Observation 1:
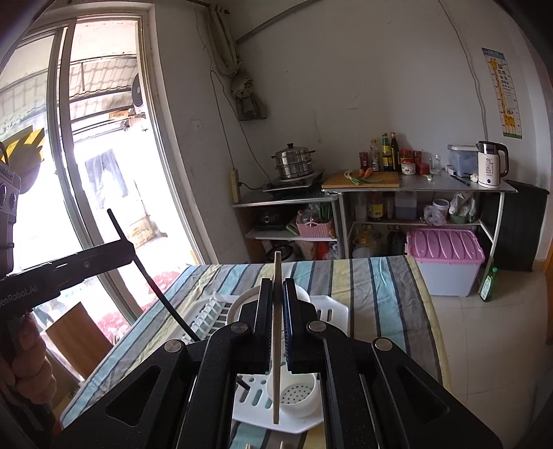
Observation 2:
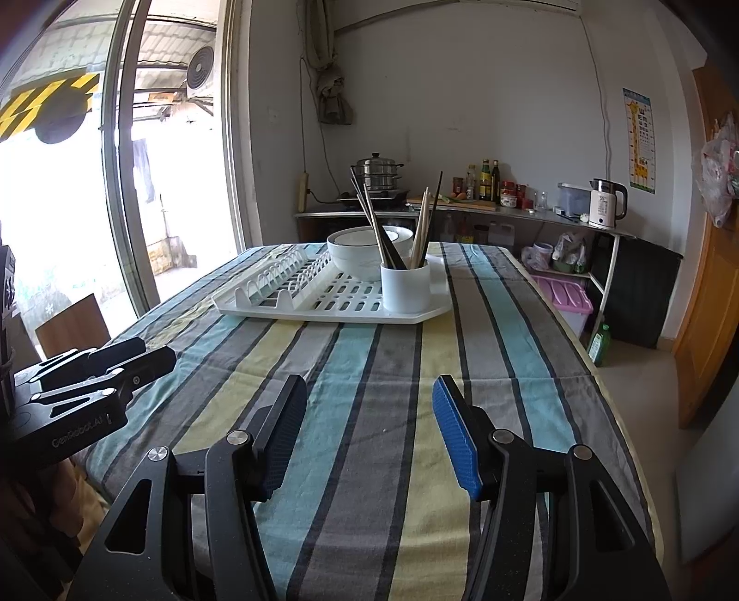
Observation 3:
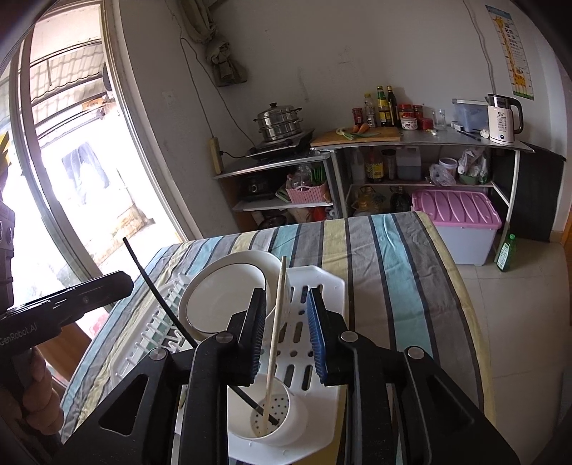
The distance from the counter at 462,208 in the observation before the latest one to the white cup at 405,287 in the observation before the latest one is 3 ft.
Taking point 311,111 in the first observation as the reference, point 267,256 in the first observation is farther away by 1 ft.
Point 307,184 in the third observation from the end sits 4 ft from the camera.
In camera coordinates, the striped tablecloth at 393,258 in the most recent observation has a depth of 1 ft.
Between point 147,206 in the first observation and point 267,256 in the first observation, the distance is 9 ft.
